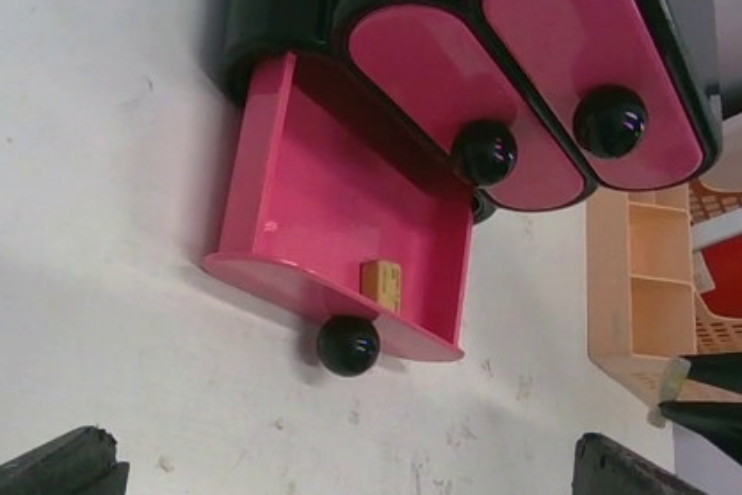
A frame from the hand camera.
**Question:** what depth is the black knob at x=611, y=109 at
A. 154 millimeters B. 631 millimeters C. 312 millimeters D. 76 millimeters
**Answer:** C. 312 millimeters

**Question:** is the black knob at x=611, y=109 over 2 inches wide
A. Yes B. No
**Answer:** B. No

